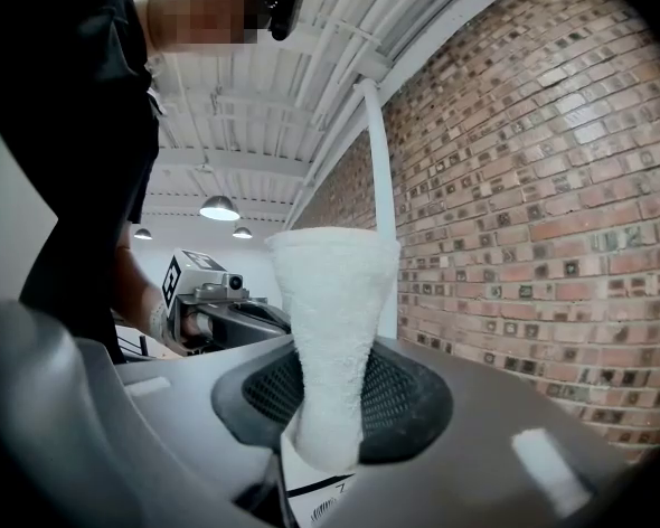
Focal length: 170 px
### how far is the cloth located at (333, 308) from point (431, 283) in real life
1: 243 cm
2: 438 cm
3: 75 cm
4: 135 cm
3

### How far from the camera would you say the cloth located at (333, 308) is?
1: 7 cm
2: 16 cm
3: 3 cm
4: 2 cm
1

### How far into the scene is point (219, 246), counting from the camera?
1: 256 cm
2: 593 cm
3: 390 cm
3

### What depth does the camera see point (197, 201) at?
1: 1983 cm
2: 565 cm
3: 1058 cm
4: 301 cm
4

